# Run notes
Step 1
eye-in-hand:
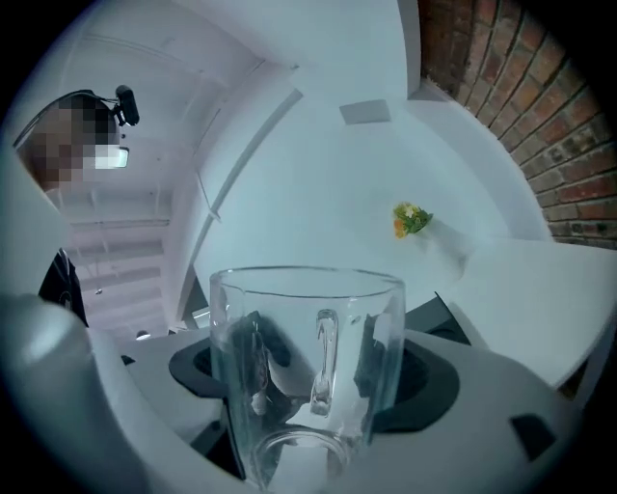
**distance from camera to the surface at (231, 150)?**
Roughly 101 cm.

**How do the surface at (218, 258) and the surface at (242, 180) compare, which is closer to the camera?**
The surface at (242, 180).

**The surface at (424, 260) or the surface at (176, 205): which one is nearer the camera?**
The surface at (424, 260).

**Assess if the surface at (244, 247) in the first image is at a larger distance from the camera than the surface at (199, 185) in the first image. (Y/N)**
N.

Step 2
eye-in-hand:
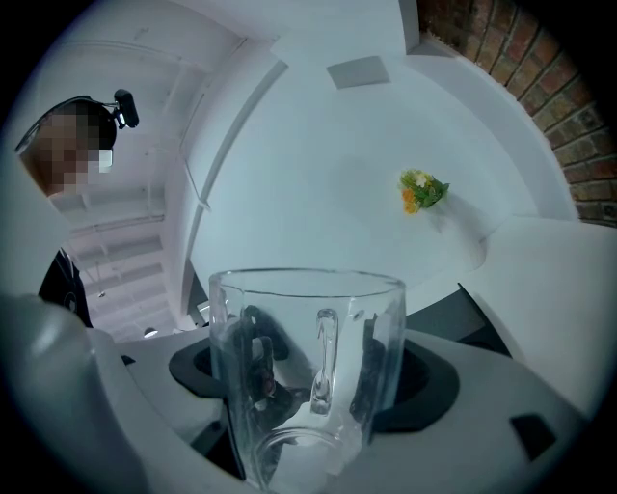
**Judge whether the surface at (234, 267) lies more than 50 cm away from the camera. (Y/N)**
Y.

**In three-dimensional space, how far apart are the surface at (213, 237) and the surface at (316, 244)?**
Roughly 100 cm.

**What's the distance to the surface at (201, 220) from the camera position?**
Roughly 123 cm.

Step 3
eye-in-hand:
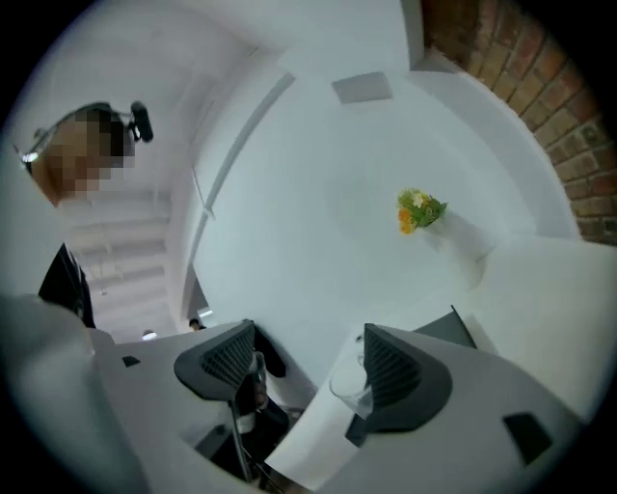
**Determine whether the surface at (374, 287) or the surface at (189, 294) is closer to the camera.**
The surface at (374, 287).

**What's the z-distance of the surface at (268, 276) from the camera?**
Roughly 85 cm.

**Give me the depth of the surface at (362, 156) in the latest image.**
Roughly 50 cm.

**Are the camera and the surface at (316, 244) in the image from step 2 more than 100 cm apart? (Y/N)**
N.

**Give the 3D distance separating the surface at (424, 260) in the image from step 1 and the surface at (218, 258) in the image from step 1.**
Roughly 156 cm.

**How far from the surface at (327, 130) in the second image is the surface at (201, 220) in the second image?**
Roughly 134 cm.

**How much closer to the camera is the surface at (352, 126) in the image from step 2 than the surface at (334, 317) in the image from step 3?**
17 cm.

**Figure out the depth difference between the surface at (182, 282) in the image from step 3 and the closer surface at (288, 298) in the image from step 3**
Roughly 122 cm.

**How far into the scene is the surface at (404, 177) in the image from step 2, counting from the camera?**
Roughly 34 cm.

